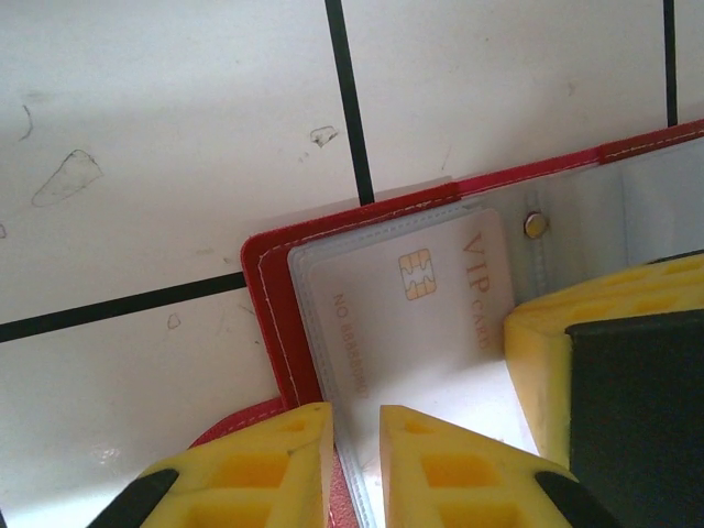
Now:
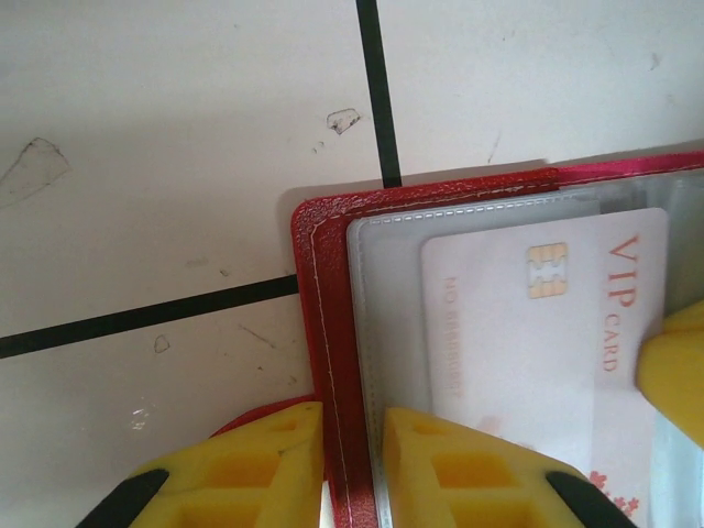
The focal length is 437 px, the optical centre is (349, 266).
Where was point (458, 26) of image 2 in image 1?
[413, 62]
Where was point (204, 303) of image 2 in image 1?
[210, 286]
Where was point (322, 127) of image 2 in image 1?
[307, 140]
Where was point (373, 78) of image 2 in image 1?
[347, 102]
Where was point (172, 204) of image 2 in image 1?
[184, 203]
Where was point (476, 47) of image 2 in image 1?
[428, 78]
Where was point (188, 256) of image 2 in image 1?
[197, 247]
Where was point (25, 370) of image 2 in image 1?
[58, 344]
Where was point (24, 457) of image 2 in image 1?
[54, 421]
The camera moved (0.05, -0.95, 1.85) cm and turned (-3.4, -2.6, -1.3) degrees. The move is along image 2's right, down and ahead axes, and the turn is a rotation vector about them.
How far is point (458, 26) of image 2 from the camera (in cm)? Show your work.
Match in image 1: (413, 62)
Lens distortion: small
Corrected for the turn = (413, 62) rotated by (3.4, 2.6, 1.3) degrees = (441, 29)
Parallax in x = 441 - 458 = -17 px
Pixels from centre = 441 - 349 = 92 px
Depth = (focal length · move right - pixels from centre · move ahead) / parallax = (437 · 0.05 - 92 · 1.85) / (-17) = (21.85 - 170.2) / (-17) = -148.35 / (-17) = 8.7 cm
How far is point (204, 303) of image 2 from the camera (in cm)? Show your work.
Match in image 1: (210, 286)
Lens distortion: small
Corrected for the turn = (210, 286) rotated by (3.4, 2.6, 1.3) degrees = (232, 257)
Parallax in y = 257 - 303 = -46 px
Pixels from centre = 257 - 266 = -9 px
Depth = (focal length · move down - pixels from centre · move ahead) / parallax = (437 · (-0.95) - (-9) · 1.85) / (-46) = (-415.15 - (-16.65)) / (-46) = -398.5 / (-46) = 8.7 cm
